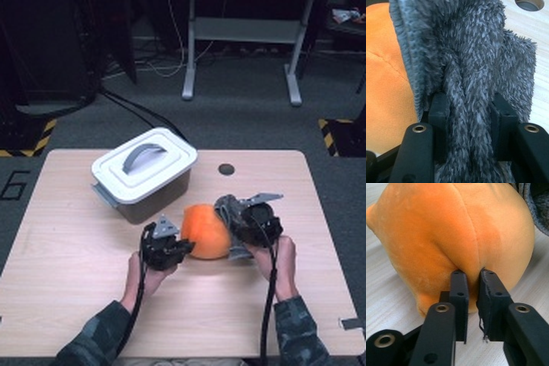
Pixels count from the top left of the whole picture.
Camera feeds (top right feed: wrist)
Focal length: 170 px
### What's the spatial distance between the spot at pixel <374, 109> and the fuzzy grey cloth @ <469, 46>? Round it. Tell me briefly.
Close to 6 centimetres.

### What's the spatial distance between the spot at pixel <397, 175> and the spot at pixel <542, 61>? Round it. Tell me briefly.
Close to 24 centimetres.

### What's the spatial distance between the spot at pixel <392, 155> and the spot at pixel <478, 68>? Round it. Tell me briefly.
Close to 6 centimetres.

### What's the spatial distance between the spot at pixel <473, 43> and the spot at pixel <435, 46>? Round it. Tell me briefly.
Close to 2 centimetres.

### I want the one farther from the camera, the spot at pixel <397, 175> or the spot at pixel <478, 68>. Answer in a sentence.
That's the spot at pixel <478, 68>.

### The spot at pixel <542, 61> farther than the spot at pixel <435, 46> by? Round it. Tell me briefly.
Estimated 15 centimetres.

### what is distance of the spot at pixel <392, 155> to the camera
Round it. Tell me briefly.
Maybe 7 centimetres.

